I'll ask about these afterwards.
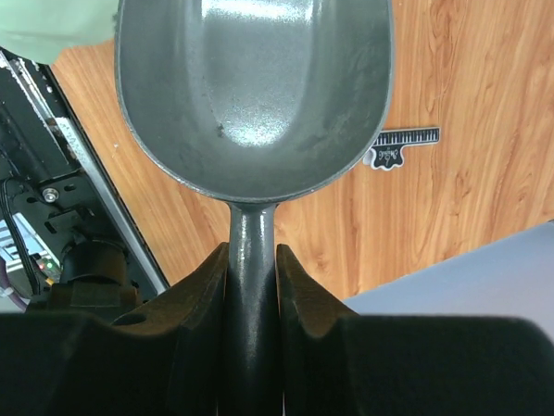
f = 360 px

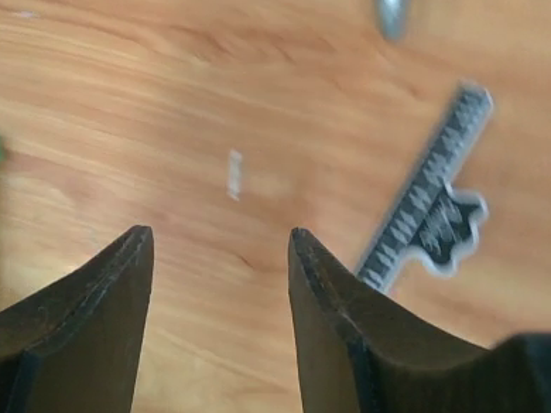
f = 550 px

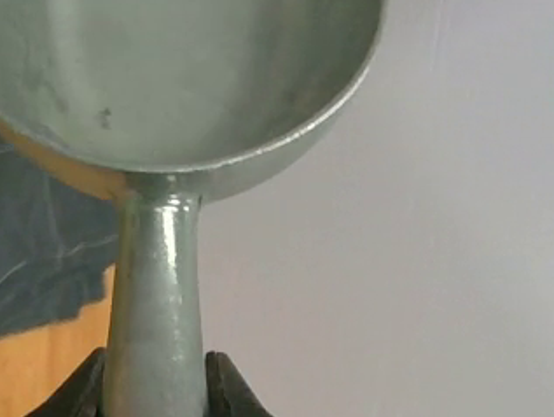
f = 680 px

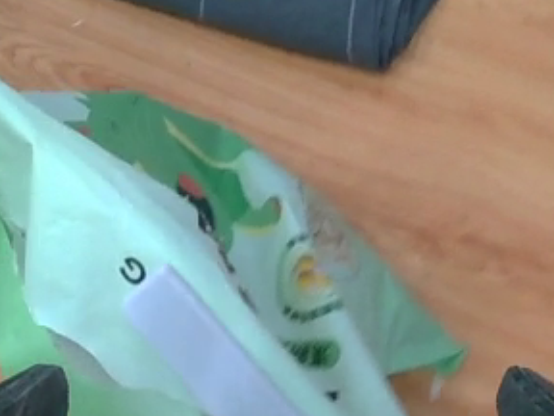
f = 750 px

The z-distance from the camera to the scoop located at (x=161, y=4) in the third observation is 156 millimetres.
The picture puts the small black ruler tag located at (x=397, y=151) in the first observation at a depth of 425 millimetres.
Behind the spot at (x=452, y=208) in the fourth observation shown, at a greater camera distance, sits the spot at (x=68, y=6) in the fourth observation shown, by 83 millimetres.
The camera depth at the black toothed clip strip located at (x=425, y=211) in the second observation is 291 millimetres.
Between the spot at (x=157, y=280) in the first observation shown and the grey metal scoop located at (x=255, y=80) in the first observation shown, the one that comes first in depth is the grey metal scoop located at (x=255, y=80) in the first observation shown.
